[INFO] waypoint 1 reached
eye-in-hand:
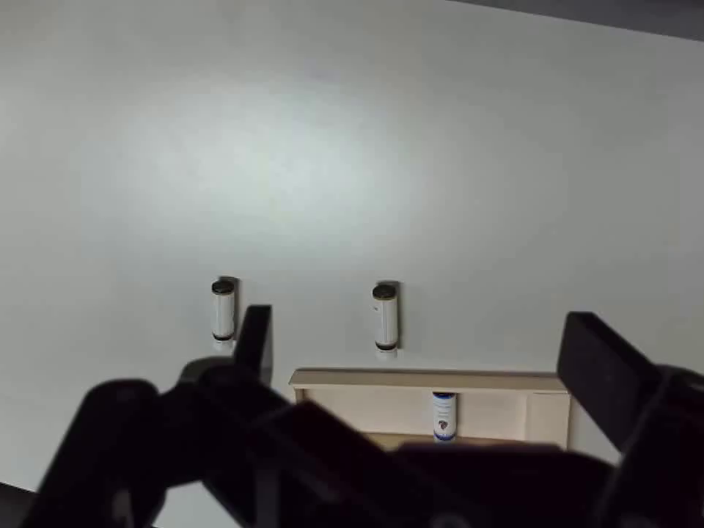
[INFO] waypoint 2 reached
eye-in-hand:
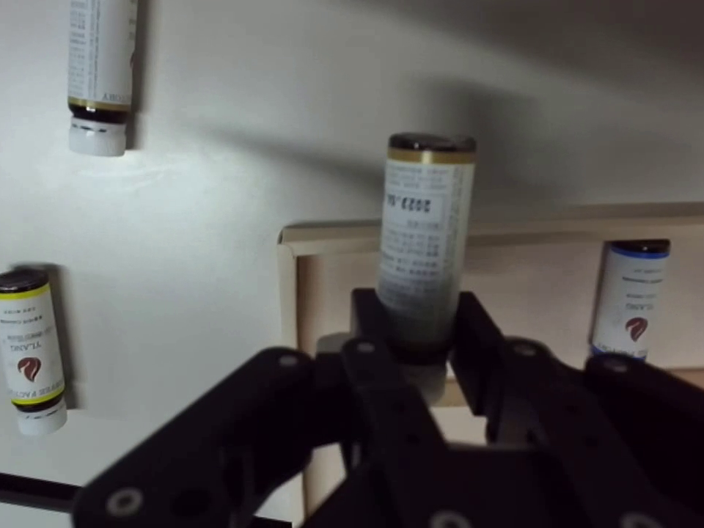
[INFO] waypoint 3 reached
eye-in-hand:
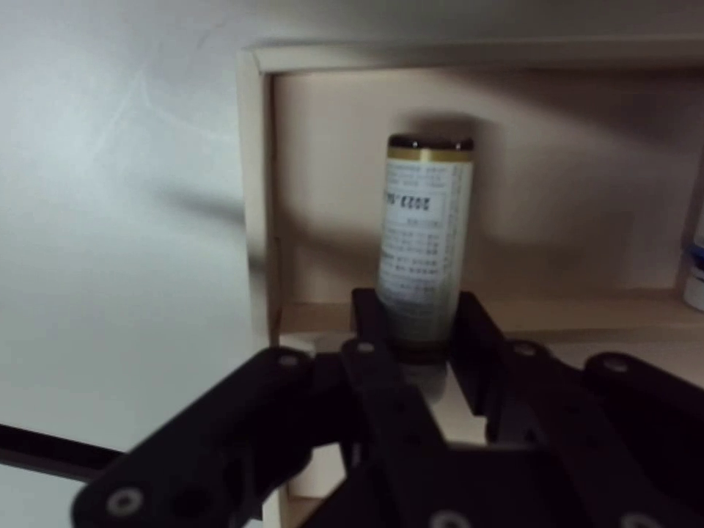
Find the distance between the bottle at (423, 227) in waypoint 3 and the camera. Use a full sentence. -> The bottle at (423, 227) in waypoint 3 sits 14.6 cm from the camera.
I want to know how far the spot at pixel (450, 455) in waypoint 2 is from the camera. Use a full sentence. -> Along the camera's viewing axis, the spot at pixel (450, 455) in waypoint 2 is 8.7 cm out.
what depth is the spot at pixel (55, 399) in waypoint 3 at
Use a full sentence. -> As far as I can tell, the spot at pixel (55, 399) in waypoint 3 is 20.5 cm from the camera.
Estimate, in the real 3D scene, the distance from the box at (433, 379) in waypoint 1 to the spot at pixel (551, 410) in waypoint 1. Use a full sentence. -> The distance separating the box at (433, 379) in waypoint 1 and the spot at pixel (551, 410) in waypoint 1 is roughly 12.2 cm.
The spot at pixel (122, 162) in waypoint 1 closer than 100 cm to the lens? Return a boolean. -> true
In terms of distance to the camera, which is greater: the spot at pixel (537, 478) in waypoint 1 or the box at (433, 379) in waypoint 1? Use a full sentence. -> Of the spot at pixel (537, 478) in waypoint 1 and the box at (433, 379) in waypoint 1, the camera is farther from the box at (433, 379) in waypoint 1.
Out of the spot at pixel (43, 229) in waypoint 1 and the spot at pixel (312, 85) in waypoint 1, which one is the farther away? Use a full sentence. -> Of the spot at pixel (43, 229) in waypoint 1 and the spot at pixel (312, 85) in waypoint 1, the one sitting further away is the spot at pixel (43, 229) in waypoint 1.
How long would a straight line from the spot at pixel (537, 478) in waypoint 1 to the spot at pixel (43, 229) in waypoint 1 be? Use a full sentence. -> Measured point to point, the spot at pixel (537, 478) in waypoint 1 and the spot at pixel (43, 229) in waypoint 1 are 61.3 cm apart.
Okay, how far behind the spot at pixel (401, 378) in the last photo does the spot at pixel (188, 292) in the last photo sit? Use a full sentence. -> Compared with the spot at pixel (401, 378) in the last photo, the spot at pixel (188, 292) in the last photo is farther from the lens by 8.3 cm.
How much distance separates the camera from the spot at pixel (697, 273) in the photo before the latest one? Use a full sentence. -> From where the picture was taken, the spot at pixel (697, 273) in the photo before the latest one is about 27.6 cm away.
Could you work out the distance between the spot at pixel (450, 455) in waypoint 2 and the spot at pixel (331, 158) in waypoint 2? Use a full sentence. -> distance from the spot at pixel (450, 455) in waypoint 2 to the spot at pixel (331, 158) in waypoint 2 is roughly 17.6 cm
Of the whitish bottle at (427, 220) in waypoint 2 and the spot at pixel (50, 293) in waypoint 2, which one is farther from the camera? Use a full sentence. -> In terms of distance to the camera, between the spot at pixel (50, 293) in waypoint 2 and the whitish bottle at (427, 220) in waypoint 2 the larger belongs to the spot at pixel (50, 293) in waypoint 2.
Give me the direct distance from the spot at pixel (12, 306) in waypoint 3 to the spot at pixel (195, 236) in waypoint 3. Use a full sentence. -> The spot at pixel (12, 306) in waypoint 3 and the spot at pixel (195, 236) in waypoint 3 are 7.4 cm apart.
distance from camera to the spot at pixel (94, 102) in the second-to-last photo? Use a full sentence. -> The camera is separated from the spot at pixel (94, 102) in the second-to-last photo by 20.4 cm.
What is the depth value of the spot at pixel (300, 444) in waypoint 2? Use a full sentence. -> Relative to the camera, the spot at pixel (300, 444) in waypoint 2 sits at a depth of 12.0 cm.
